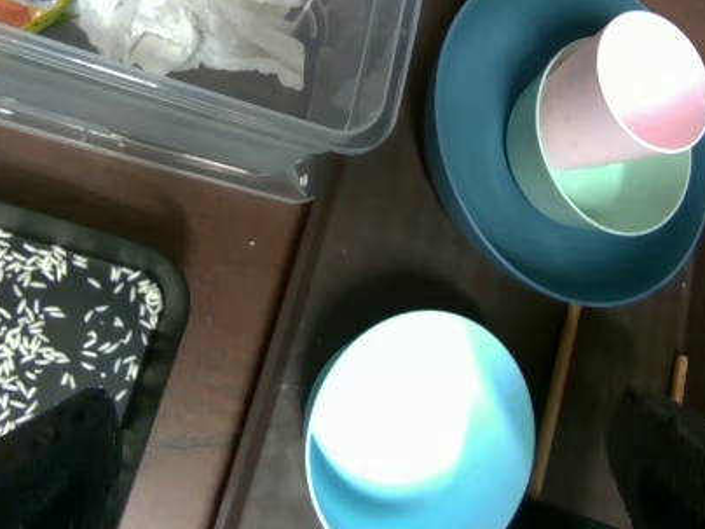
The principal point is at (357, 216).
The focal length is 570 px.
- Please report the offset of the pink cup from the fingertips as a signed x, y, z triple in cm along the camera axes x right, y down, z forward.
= 14.6, -10.2, 20.9
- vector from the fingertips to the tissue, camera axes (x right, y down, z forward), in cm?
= -8.4, -13.1, 16.9
